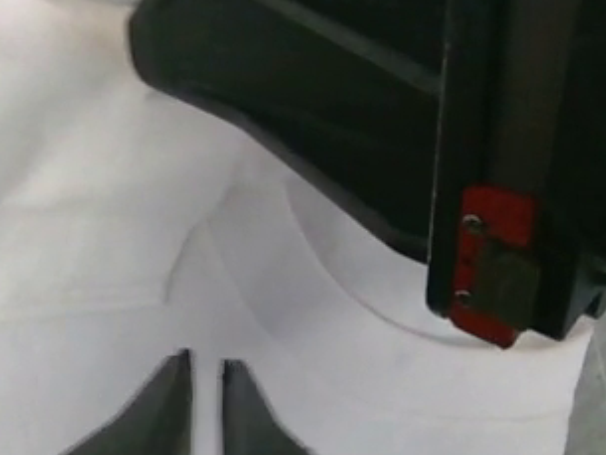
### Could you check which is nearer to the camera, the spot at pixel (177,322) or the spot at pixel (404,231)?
The spot at pixel (404,231)

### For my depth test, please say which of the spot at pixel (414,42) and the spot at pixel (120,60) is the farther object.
The spot at pixel (120,60)

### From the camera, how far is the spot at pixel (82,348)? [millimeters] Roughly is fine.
189 millimeters

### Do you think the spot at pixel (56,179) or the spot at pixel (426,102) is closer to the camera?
The spot at pixel (426,102)

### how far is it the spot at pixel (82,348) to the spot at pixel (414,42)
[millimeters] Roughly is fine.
122 millimeters

